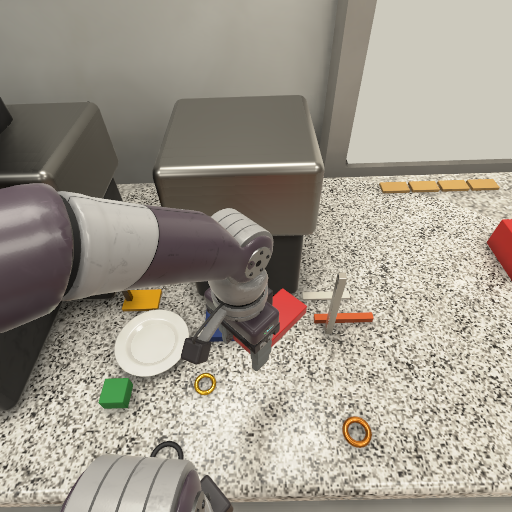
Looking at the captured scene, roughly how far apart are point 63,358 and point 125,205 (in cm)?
69.6

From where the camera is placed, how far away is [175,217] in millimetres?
263

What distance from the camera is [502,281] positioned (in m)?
0.89

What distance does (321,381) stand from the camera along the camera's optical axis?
72.3 cm

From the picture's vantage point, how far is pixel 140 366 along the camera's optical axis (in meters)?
0.74

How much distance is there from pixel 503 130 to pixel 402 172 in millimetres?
374

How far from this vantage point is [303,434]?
0.66 meters

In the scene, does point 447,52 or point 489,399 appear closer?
point 489,399

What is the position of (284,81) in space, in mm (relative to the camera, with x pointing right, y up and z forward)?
(104, 638, 1241)

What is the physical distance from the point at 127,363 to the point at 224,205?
419 millimetres

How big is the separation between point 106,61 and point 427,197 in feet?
3.92

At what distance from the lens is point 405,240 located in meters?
1.00

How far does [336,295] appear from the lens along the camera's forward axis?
68.2 cm

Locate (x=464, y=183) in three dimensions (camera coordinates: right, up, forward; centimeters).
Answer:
(70.9, 24.7, 115.4)

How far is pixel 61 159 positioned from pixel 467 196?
117.2 cm

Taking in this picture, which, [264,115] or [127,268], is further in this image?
[264,115]

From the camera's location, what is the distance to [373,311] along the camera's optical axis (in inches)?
32.94

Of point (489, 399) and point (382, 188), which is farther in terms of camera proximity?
point (382, 188)

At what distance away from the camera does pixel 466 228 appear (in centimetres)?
102.4

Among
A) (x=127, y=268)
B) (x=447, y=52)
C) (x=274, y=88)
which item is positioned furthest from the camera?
(x=274, y=88)

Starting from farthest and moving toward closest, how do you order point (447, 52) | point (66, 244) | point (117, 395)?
point (447, 52) > point (117, 395) > point (66, 244)

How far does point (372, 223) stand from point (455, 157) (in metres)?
0.60

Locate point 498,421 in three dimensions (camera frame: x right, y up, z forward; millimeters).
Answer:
(473, -323, 661)
